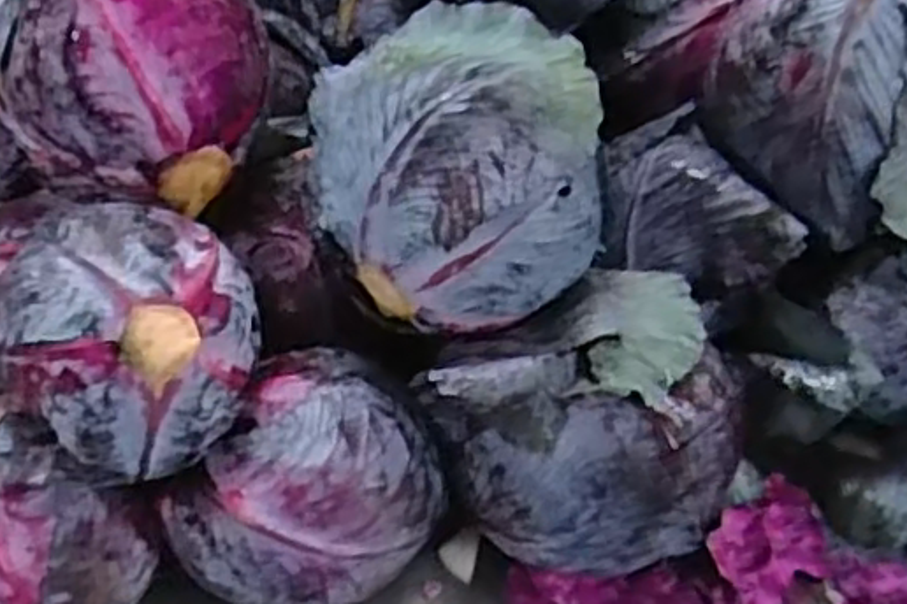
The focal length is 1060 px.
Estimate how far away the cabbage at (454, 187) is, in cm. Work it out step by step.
Opposite edges: (454, 4), (454, 333)
Actual span ≈ 14.8 cm
Span in pixels = 333 − 4 = 329 px
Depth = focal length × actual span / span in pixels = 1060 × 14.8 / 329 = 47.7 cm
